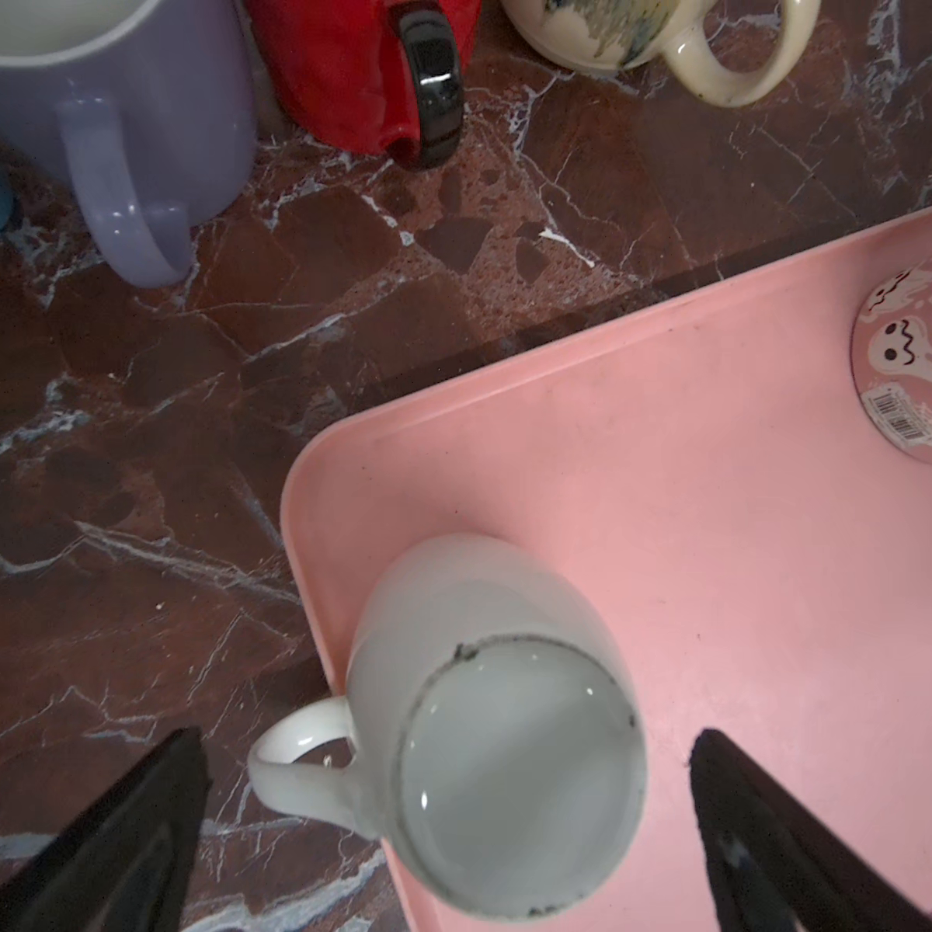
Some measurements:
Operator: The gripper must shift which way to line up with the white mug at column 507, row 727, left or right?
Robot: right
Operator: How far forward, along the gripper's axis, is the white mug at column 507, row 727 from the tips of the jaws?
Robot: about 0.3 inches
